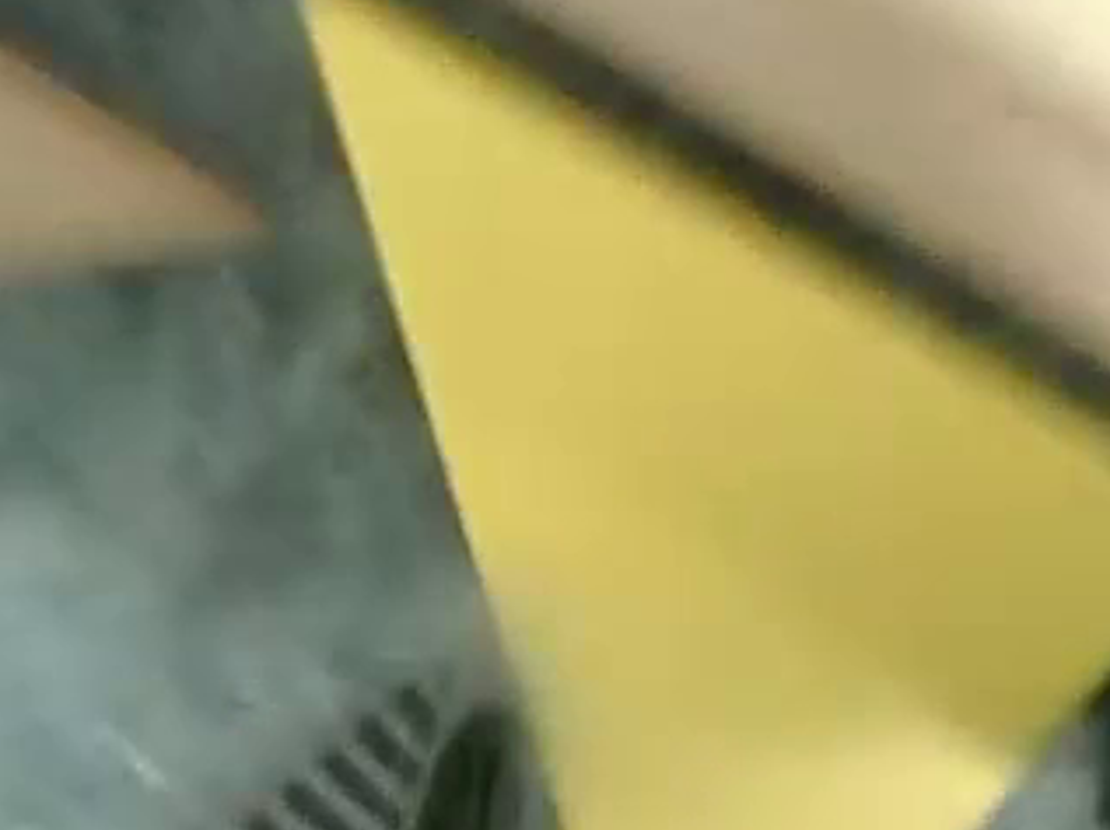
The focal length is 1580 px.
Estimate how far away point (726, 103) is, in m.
0.104
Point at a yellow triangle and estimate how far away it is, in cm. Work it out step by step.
Location: (814, 562)
Edges: (484, 576), (1052, 396)
Span in pixels = √((1052 - 484)² + (576 - 396)²) = 596 px
Real span ≈ 4.1 cm
Distance from the camera = focal length × real span / span in pixels = 1580 × 4.1 / 596 = 10.9 cm
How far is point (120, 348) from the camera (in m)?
0.111
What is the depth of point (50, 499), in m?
0.115
